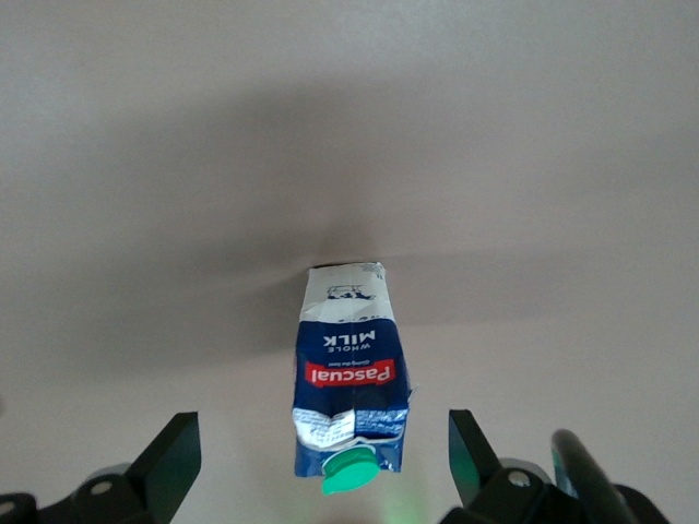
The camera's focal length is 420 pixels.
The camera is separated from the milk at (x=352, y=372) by 26 cm.
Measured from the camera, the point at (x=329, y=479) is 24 cm away.
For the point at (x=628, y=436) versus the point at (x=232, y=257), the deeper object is the point at (x=628, y=436).
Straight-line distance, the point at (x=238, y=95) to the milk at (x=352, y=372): 24 cm.
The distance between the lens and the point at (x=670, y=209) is 38 cm.
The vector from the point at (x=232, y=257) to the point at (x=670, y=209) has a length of 41 cm.
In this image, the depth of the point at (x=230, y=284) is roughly 42 cm.
